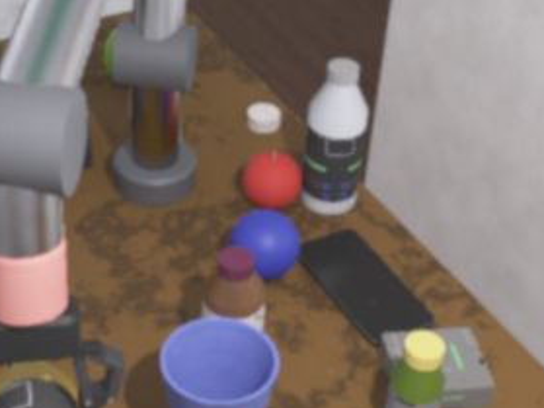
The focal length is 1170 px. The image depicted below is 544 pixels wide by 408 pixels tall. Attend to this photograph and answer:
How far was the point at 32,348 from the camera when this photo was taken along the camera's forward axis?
73.5cm

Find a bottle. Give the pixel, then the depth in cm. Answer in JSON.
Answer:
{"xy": [334, 141], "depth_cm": 113.8}

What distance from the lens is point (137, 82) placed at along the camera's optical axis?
1104 millimetres

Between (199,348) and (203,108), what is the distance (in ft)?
1.469

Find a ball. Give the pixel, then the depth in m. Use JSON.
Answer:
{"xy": [268, 243], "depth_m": 1.066}

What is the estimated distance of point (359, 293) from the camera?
1.093 m

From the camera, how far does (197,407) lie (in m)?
0.871

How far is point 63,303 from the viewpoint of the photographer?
2.405ft

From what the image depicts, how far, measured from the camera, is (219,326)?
93.6cm

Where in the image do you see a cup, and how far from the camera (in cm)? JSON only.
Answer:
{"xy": [219, 375], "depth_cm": 96.1}

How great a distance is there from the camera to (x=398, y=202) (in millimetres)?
1878

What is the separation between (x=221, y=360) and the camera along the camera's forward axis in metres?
0.953

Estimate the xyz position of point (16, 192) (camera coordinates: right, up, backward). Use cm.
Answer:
(-15.0, 0.7, -67.9)

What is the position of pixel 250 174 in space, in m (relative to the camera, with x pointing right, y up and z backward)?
(-0.022, 0.029, -1.167)
